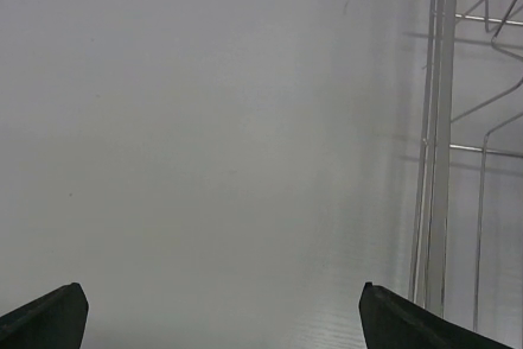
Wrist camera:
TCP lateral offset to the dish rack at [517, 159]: Right by 211 millimeters
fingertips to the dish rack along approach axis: 179 millimeters
